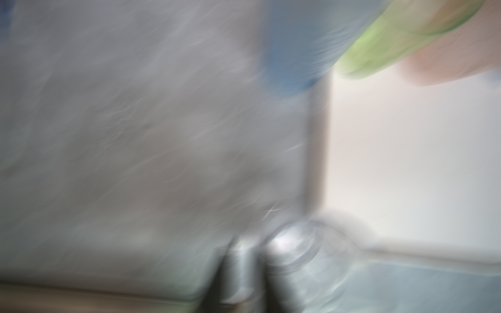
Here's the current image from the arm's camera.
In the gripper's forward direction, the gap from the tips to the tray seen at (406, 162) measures 10.3 cm.
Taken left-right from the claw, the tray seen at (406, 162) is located 18.0 cm right.
